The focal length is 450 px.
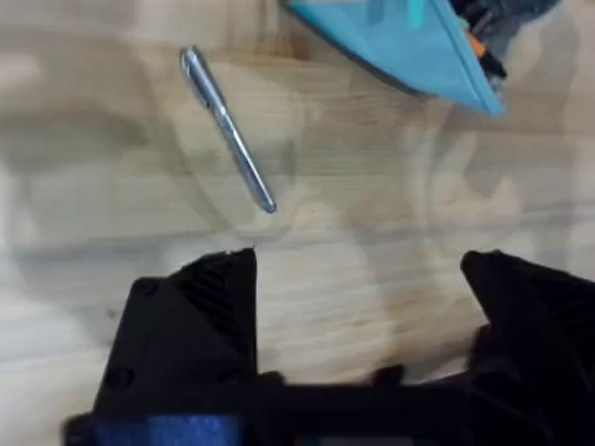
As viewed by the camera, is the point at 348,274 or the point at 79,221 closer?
the point at 79,221

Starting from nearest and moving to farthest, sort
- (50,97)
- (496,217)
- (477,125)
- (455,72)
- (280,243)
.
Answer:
(50,97)
(455,72)
(280,243)
(477,125)
(496,217)

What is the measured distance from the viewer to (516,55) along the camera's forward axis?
474mm

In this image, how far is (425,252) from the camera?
1.645 feet

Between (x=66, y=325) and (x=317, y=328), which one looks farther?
(x=317, y=328)

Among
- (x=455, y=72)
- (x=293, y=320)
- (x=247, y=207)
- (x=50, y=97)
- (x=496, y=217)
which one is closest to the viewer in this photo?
(x=50, y=97)

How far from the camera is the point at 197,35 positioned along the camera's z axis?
30.4 cm

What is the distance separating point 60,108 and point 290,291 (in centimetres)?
24.5

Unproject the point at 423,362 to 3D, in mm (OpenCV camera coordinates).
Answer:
(153, 171, 568)

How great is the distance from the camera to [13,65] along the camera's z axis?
25.2 centimetres

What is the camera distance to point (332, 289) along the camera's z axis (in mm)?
446

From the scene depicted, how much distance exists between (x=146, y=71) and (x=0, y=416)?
0.270m

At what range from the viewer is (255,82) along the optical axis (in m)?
0.336

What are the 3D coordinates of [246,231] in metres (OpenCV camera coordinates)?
(-0.043, 0.007, 0.372)

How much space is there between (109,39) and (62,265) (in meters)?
0.155

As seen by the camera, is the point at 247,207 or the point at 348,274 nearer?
the point at 247,207

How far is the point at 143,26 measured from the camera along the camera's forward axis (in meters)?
0.284

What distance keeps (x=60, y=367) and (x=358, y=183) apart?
0.954 feet

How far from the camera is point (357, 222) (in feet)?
1.425

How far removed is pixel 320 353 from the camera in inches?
18.38

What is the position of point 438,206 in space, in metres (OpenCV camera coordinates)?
(0.146, -0.017, 0.488)

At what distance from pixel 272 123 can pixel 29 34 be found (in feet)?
0.568

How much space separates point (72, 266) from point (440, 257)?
0.380 metres
